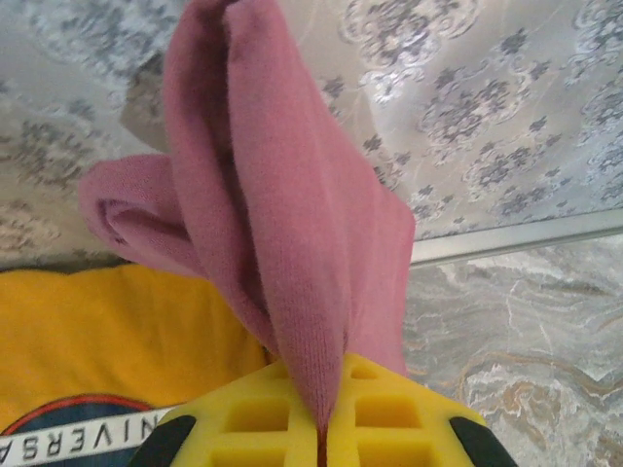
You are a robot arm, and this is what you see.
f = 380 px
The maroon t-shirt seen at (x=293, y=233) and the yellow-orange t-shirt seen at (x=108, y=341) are 0.23 m apart.
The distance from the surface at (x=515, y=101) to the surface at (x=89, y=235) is 0.28 m.
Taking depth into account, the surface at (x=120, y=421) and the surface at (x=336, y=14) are 0.25 m apart.
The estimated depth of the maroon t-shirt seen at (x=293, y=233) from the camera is 0.07 m.
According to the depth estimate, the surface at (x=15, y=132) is 0.17 m from the camera.
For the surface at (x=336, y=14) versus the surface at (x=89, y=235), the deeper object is the surface at (x=89, y=235).
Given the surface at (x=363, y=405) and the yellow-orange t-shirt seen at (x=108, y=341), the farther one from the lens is the yellow-orange t-shirt seen at (x=108, y=341).
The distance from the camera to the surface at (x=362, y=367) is 0.08 m.
